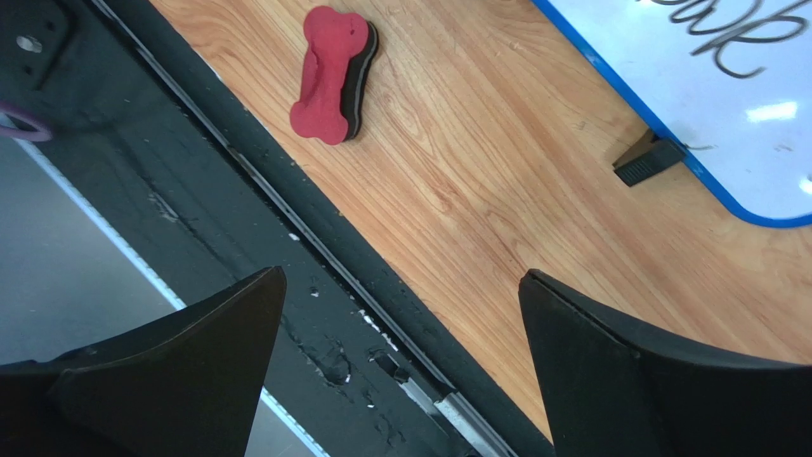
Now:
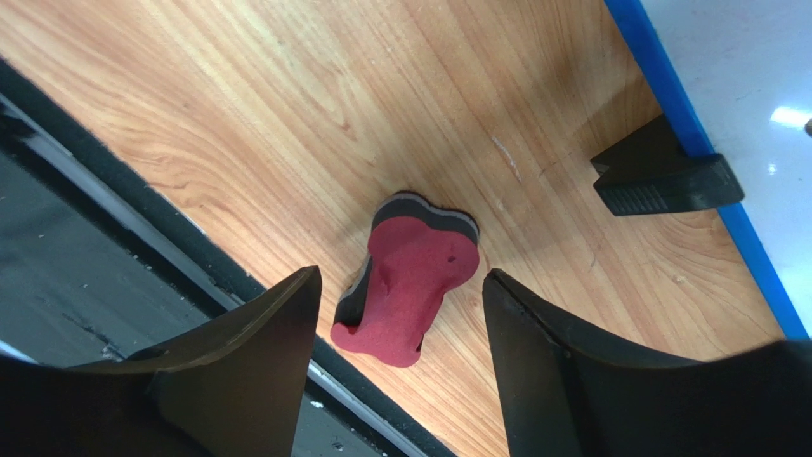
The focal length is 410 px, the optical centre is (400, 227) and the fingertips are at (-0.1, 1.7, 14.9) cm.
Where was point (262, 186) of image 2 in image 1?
[253, 32]
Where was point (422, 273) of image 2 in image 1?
[337, 48]
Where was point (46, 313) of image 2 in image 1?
[121, 170]
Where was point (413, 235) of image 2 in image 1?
[327, 18]
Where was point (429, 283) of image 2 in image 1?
[342, 56]
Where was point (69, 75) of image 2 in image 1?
out of view
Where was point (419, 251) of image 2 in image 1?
[332, 30]
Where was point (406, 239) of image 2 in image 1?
[324, 22]
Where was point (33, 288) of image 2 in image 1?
[114, 146]
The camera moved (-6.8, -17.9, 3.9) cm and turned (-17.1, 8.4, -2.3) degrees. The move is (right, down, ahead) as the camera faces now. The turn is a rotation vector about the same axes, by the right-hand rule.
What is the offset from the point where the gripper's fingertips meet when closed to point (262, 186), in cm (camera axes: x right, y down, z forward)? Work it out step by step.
Match in image 1: (253, 32)
Lens distortion: small
Without the rotation = (253, 32) rotated by (17.1, -8.4, 2.3) degrees = (148, -185)
Parallax in y = -185 - 186 = -371 px
Pixels from centre = -185 - 227 = -412 px
Depth = (focal length · move down - pixels from centre · move ahead) / parallax = (410 · (-17.9) - (-412) · 3.9) / (-371) = (-7339 - (-1606.8)) / (-371) = -5732.2 / (-371) = 15.5 cm
Right of the camera = (x - centre x) · depth / focal length = (262 - 400) · 15.5 / 410 = -5.2 cm
Down from the camera = (y - centre y) · depth / focal length = (186 - 227) · 15.5 / 410 = -1.6 cm
Offset = (right, down, depth) - fingertips = (-5.2, -1.6, 15.5) - (-0.1, 1.7, 14.9) = (-5.1, -3.3, 0.6) cm
Would closing now pinch that exact spot? no
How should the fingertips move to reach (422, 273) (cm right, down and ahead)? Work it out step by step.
Match in image 1: (337, 48)
Lens distortion: small
Without the rotation = (337, 48) rotated by (17.1, -8.4, 2.3) degrees = (264, -142)
Parallax in y = -142 - 273 = -415 px
Pixels from centre = -142 - 227 = -369 px
Depth = (focal length · move down - pixels from centre · move ahead) / parallax = (410 · (-17.9) - (-369) · 3.9) / (-415) = (-7339 - (-1439.1)) / (-415) = -5899.9 / (-415) = 14.2 cm
Right of the camera = (x - centre x) · depth / focal length = (422 - 400) · 14.2 / 410 = 0.8 cm
Down from the camera = (y - centre y) · depth / focal length = (273 - 227) · 14.2 / 410 = 1.6 cm
Offset = (right, down, depth) - fingertips = (0.8, 1.6, 14.2) - (-0.1, 1.7, 14.9) = (0.9, -0.1, -0.7) cm
Would closing now pinch that exact spot? yes
